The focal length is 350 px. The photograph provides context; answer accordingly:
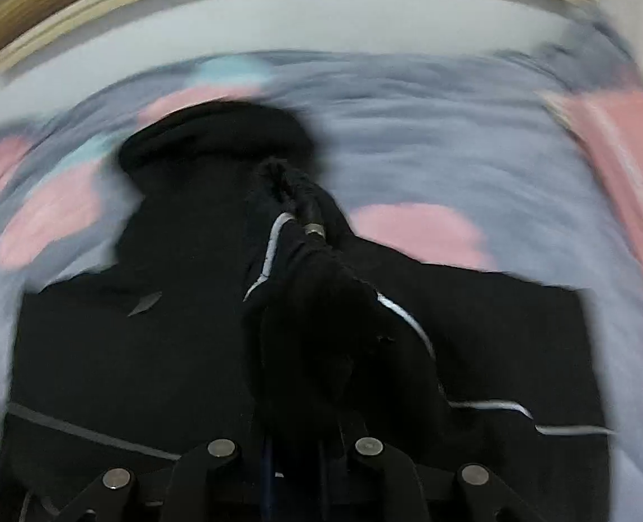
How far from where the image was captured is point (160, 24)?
555mm

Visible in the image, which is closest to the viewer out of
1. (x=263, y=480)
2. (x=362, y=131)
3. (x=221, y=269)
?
(x=263, y=480)

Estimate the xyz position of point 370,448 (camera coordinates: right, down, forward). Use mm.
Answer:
(13, 46, 76)

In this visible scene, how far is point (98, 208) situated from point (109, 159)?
12.9 centimetres

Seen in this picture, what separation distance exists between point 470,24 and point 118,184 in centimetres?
76.7

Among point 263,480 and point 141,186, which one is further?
point 141,186

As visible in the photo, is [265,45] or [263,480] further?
[265,45]

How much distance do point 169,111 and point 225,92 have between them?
116mm

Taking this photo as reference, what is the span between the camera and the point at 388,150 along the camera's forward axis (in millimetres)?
512

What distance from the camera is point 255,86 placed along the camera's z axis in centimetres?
60.1

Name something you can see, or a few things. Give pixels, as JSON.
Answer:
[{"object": "jacket", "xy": [139, 369]}]

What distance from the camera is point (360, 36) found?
606 mm

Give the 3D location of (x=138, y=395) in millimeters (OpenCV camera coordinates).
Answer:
(-176, 128, 281)

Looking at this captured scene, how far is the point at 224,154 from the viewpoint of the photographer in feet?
1.44

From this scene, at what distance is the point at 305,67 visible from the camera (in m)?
0.62

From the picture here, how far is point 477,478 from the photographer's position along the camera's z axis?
0.208 ft

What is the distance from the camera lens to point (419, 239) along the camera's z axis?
417mm

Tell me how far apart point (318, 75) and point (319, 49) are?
9.3 cm
